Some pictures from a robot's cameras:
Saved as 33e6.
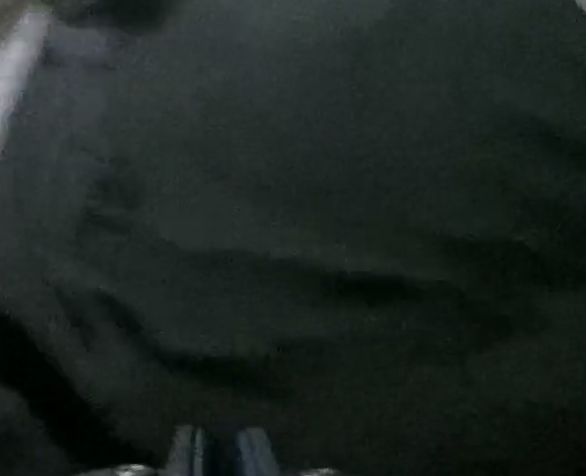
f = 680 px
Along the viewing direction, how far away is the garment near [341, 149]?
10.9 inches.
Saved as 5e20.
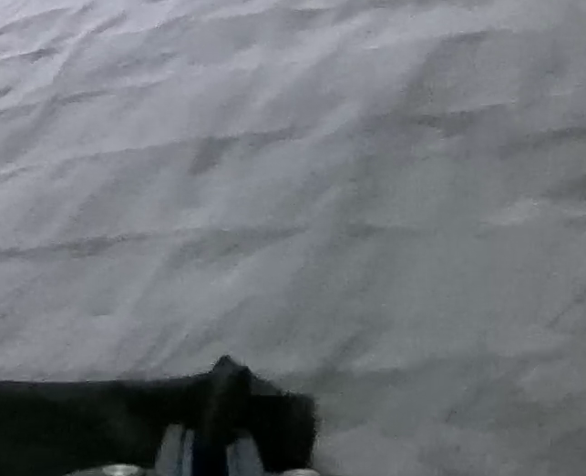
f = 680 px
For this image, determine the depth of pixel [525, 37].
Somewhere near 12.2 inches.
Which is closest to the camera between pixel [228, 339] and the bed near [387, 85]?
Pixel [228, 339] sits closer.
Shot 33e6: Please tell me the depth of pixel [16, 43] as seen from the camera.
Around 23.4 inches.
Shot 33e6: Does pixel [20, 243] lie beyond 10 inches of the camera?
Yep
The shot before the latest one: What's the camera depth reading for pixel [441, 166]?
Pixel [441, 166] sits about 9.8 inches away.
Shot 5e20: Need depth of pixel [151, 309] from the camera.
Approximately 9.3 inches.
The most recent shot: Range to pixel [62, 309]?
Approximately 9.6 inches.
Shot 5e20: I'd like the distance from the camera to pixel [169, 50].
Around 14.6 inches.
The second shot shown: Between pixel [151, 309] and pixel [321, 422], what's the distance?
Roughly 3.1 inches.
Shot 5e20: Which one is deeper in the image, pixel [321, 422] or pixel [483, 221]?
Pixel [483, 221] is further away.
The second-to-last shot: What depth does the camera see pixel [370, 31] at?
About 13.3 inches.
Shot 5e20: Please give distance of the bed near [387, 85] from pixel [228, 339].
Roughly 5.8 inches in a straight line.
